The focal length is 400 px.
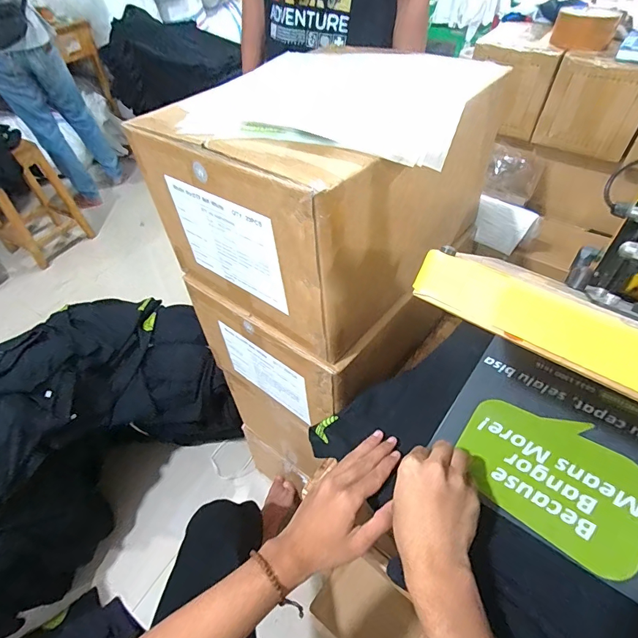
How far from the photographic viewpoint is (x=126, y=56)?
2.028m

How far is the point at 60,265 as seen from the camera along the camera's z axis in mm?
1892

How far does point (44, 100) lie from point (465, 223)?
80.28 inches

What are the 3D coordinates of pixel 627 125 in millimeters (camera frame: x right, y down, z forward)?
(510, -319, 665)

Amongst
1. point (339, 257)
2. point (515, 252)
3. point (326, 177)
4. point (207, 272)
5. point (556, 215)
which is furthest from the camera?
point (556, 215)

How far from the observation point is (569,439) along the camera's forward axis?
0.491 metres

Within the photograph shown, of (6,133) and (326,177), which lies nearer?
(326,177)

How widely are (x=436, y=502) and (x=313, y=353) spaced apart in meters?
0.252

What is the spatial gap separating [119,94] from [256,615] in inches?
96.71

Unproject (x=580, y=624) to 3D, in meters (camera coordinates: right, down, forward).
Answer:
(0.244, 0.286, 0.371)

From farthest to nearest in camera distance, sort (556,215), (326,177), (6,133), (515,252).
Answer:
(6,133)
(556,215)
(515,252)
(326,177)

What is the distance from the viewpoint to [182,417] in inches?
39.77

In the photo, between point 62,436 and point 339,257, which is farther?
point 62,436

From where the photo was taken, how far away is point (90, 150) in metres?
2.202

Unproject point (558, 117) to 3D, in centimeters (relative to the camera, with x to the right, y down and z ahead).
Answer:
(42.6, -35.9, 71.5)

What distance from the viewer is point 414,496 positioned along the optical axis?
0.379 m

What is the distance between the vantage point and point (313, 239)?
1.337 ft

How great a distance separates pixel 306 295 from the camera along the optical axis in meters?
0.478

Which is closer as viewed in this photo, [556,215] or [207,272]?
[207,272]

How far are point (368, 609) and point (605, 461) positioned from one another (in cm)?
55.1

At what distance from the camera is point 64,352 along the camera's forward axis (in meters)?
0.951

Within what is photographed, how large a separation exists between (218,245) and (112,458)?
0.813 m

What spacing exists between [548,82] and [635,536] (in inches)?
27.50
